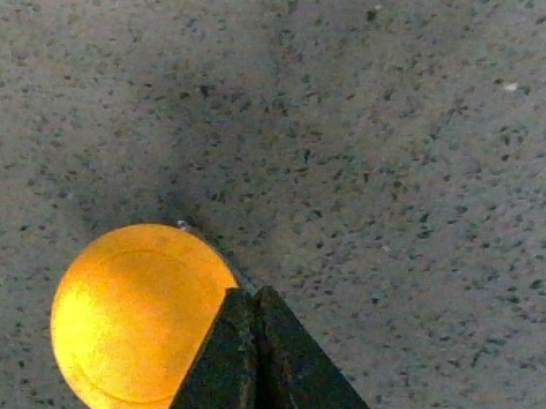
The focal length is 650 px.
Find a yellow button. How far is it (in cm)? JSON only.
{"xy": [140, 296], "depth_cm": 12.2}
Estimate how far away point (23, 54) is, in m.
0.21
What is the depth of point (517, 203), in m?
0.18
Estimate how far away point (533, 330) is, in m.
0.17
